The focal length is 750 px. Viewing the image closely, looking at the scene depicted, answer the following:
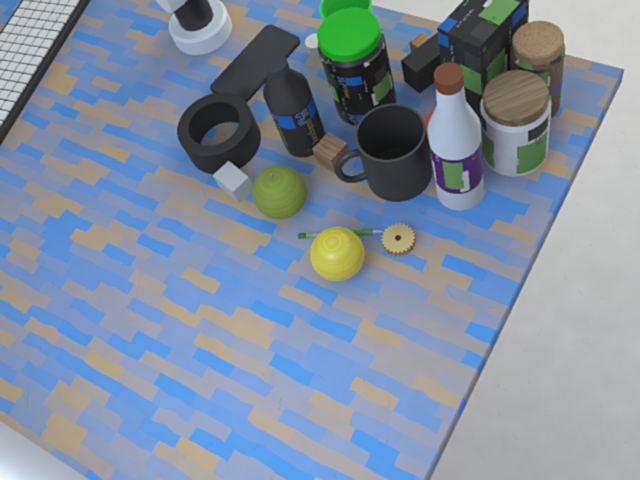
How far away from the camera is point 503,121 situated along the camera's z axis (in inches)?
34.61

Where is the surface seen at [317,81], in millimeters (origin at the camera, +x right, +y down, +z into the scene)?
(-4, -237, 1122)

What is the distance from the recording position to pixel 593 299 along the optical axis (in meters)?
1.720

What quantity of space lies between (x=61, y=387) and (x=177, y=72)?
20.44 inches

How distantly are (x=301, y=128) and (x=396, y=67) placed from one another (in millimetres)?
198

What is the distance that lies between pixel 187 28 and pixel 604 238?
3.675ft

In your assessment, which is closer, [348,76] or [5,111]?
[348,76]

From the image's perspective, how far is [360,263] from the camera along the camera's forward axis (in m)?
0.922

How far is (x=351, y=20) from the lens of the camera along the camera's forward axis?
958mm

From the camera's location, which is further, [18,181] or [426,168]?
[18,181]

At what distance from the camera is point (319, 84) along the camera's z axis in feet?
3.670

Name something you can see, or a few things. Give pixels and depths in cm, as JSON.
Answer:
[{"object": "phone", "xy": [251, 60], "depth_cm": 116.0}, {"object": "jar", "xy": [355, 63], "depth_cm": 94.7}]

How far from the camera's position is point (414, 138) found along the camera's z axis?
998 mm

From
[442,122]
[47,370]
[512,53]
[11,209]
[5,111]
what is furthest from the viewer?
[5,111]

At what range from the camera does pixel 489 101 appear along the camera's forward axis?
0.891 m

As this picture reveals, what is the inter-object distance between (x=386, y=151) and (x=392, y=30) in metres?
0.224

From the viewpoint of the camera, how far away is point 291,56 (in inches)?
45.56

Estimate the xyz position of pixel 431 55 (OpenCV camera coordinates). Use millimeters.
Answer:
(154, -255, 1039)
